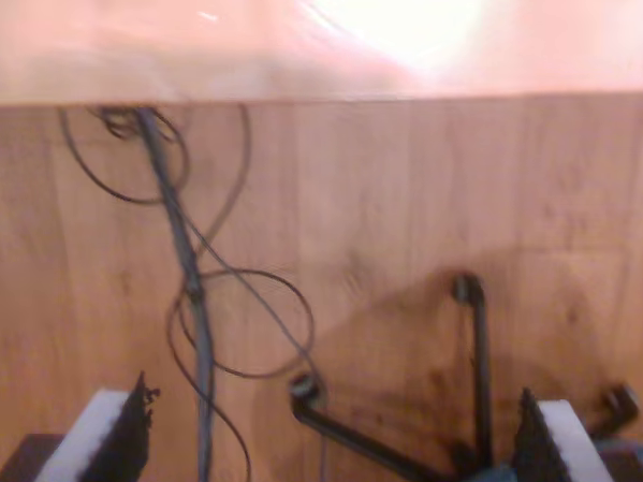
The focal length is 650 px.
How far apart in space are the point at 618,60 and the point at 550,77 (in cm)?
2.8

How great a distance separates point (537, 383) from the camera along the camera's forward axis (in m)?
0.36

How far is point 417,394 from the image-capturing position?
0.36m

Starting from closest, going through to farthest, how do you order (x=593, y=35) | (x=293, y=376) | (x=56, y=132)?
(x=593, y=35) → (x=56, y=132) → (x=293, y=376)

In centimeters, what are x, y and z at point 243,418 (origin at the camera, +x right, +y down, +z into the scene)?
(-4.4, 10.0, 37.1)

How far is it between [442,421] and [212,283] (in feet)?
0.49

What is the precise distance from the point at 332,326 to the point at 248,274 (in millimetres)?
53

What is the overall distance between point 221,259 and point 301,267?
0.04m

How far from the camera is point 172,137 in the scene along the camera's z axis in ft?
1.06

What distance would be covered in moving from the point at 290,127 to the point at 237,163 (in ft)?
0.10

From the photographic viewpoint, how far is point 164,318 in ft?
1.16

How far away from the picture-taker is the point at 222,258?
1.080 feet

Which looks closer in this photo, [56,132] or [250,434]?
[56,132]

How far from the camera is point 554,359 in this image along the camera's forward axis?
1.167ft

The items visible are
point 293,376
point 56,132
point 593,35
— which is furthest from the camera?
point 293,376

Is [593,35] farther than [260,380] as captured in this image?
No

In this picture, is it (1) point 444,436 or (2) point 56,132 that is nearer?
(2) point 56,132

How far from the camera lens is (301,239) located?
0.33 metres

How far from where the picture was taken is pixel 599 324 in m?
0.35

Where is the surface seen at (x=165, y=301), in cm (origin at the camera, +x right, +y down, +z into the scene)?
(-8.2, 3.2, 34.9)

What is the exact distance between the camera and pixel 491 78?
0.852 ft

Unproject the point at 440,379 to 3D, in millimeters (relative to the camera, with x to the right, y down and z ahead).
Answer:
(66, 76, 359)

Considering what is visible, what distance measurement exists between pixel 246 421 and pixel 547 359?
17.1 centimetres
